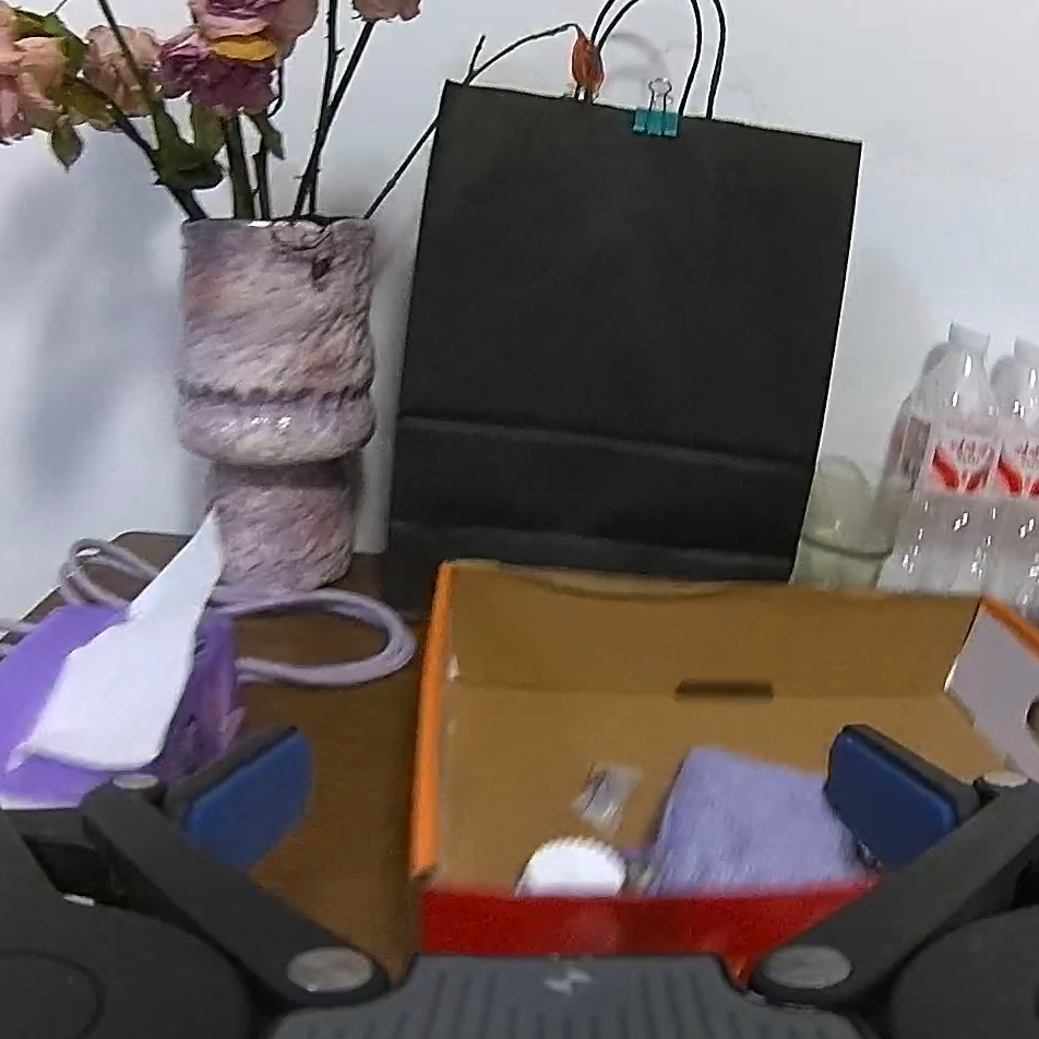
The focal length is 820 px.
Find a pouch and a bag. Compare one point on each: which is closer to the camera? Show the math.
Pouch: at (743, 826), depth ≈ 33.0 cm
Bag: at (623, 324), depth ≈ 45.8 cm
Comparison: 33.0 < 45.8
Closer: pouch
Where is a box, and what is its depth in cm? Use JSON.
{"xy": [470, 673], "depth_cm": 43.5}
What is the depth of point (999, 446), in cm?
54.8
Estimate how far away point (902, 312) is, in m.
0.563
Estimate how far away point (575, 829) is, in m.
0.338
